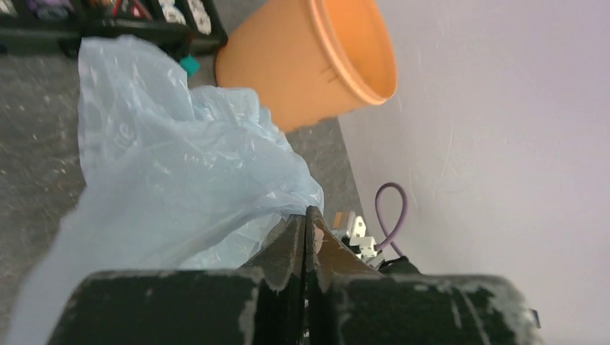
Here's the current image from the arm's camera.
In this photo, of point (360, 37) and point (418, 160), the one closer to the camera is point (360, 37).
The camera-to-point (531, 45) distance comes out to 0.635 m.
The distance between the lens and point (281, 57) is 0.440 m.
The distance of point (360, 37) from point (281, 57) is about 0.217 m.
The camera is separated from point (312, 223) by 0.116 m.
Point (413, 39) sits 0.766 m from the camera.
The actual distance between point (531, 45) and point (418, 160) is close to 0.334 m.
